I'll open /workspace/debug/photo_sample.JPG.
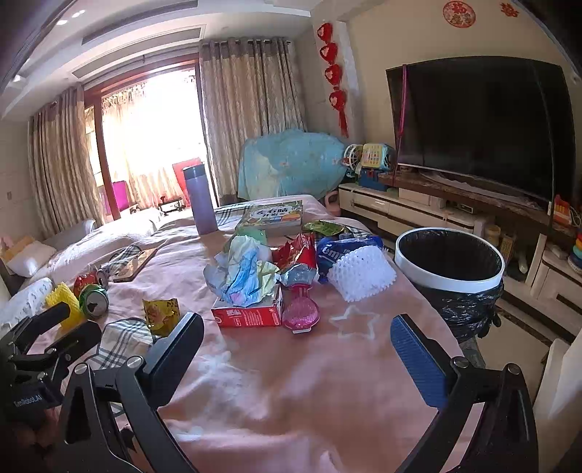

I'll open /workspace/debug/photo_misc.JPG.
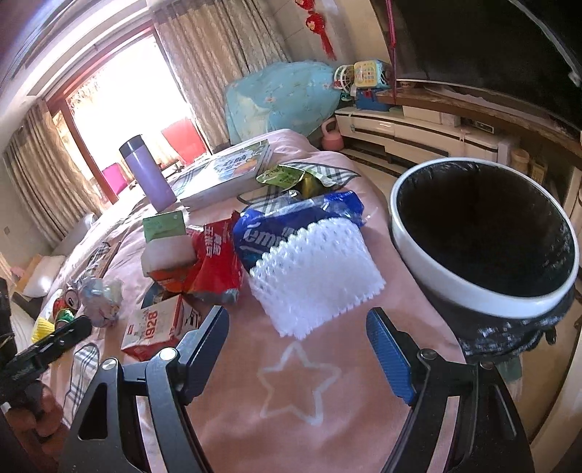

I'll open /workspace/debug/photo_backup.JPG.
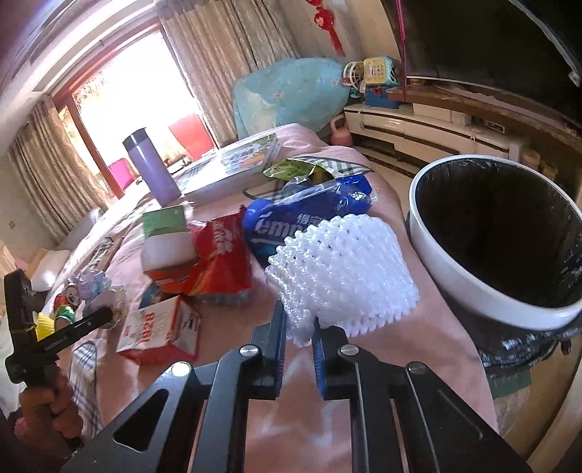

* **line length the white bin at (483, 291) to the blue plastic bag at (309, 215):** 127 mm
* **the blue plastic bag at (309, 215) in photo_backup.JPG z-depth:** 161 mm
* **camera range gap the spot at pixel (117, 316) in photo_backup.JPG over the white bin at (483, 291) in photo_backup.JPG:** 131 mm
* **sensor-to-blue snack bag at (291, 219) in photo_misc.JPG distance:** 170 mm
